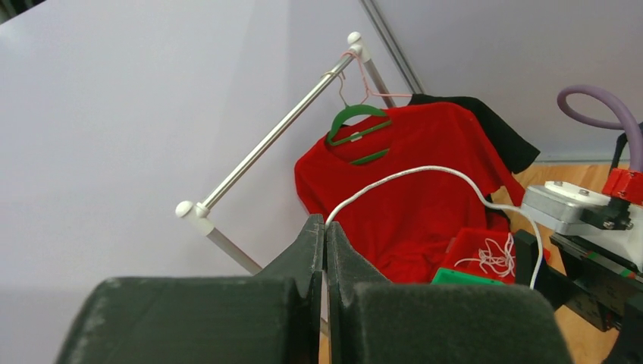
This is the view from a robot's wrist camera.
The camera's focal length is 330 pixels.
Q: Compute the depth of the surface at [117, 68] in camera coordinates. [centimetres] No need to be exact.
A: about 61 centimetres
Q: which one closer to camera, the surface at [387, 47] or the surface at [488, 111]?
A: the surface at [488, 111]
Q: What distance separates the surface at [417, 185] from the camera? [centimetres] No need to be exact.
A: about 77 centimetres
